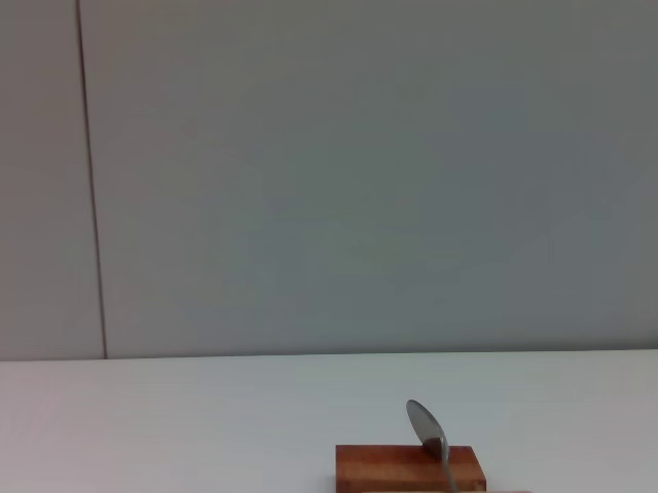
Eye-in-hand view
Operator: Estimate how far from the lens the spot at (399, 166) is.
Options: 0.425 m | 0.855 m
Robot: 0.425 m
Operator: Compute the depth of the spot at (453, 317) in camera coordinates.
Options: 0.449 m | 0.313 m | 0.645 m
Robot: 0.449 m
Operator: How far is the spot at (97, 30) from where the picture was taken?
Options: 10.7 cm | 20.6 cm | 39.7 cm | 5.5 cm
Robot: 39.7 cm
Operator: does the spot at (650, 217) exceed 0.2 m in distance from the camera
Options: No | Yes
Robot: Yes
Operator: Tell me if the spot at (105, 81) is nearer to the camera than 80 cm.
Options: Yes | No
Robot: Yes
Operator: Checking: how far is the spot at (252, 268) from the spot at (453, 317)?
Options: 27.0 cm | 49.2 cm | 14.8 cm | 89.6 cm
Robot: 14.8 cm
